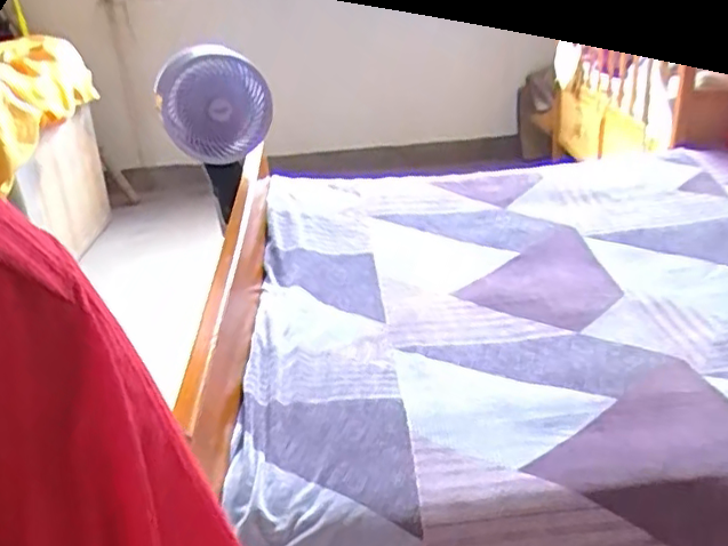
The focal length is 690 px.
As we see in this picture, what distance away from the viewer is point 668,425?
1.077m

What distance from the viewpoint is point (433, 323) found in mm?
1418

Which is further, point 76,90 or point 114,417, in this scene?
point 76,90

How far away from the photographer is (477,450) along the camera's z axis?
106.8 centimetres

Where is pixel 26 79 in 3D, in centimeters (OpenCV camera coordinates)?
(-114.5, -65.8, 233.5)

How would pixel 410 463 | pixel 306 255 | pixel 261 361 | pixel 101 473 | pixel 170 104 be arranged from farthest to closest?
pixel 306 255, pixel 170 104, pixel 261 361, pixel 410 463, pixel 101 473

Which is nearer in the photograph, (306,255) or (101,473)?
(101,473)

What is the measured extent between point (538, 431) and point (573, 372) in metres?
0.165

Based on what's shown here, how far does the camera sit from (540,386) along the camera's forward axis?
1199 mm

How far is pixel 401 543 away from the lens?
926 millimetres

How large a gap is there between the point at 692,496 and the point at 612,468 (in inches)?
4.25

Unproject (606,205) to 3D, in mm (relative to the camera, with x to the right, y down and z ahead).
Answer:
(580, -163, 1645)

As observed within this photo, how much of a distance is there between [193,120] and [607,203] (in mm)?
990

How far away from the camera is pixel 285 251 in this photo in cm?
160.1

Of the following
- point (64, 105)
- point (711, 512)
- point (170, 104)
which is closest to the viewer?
point (711, 512)

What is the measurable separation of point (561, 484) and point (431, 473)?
0.187 m

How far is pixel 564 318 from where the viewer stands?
1.377 metres

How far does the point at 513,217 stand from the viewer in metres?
1.658

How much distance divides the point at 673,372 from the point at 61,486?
1207mm

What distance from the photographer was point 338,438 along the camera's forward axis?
1103 mm

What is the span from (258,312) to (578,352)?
62.4 cm

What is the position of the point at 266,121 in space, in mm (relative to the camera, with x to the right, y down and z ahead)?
(-219, -342, 1551)

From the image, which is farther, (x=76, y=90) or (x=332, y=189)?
(x=76, y=90)
